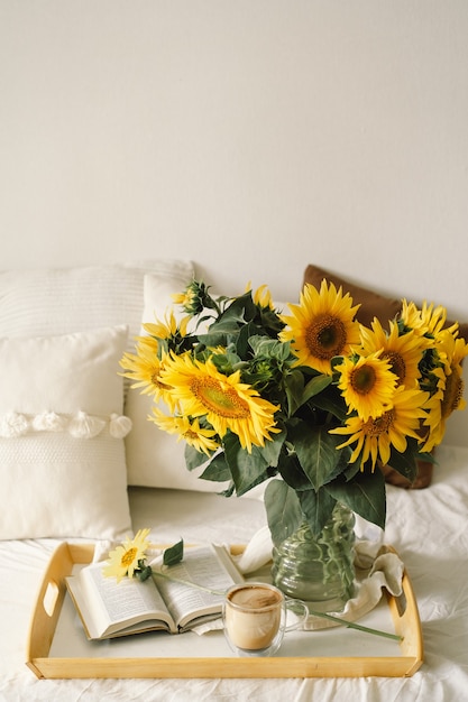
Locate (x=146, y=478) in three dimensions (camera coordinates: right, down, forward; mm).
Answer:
(-197, 286, 1796)

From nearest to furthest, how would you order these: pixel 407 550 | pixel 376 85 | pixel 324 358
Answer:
pixel 324 358
pixel 407 550
pixel 376 85

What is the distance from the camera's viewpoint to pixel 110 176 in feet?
6.75

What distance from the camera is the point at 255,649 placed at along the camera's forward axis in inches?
42.6

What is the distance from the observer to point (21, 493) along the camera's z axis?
1.59 meters

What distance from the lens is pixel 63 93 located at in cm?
202

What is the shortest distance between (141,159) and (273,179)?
0.34 meters

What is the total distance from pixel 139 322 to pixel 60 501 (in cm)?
55

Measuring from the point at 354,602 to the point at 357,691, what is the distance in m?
0.16

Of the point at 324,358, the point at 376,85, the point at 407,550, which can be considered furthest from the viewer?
the point at 376,85

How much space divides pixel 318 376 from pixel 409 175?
1.09 m

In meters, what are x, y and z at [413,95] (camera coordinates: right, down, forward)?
(0.43, -0.61, 1.92)

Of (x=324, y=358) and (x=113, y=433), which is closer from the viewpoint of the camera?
(x=324, y=358)

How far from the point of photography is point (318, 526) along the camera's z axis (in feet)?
3.63

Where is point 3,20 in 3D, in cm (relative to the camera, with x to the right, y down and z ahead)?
(-57, -82, 198)

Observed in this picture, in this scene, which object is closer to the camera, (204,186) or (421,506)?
(421,506)

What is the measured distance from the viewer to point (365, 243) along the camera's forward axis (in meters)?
2.03

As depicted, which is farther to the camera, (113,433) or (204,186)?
(204,186)

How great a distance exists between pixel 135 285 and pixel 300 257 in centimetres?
43

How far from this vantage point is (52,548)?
1560mm

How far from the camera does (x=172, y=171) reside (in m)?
2.04

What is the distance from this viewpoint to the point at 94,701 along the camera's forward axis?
1.05m

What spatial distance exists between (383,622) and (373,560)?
14 cm
